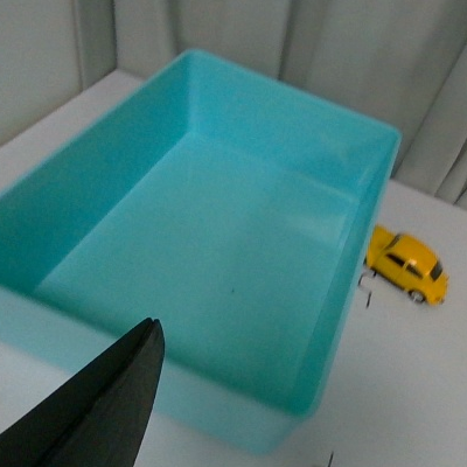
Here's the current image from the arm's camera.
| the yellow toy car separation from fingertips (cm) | 35.9 |
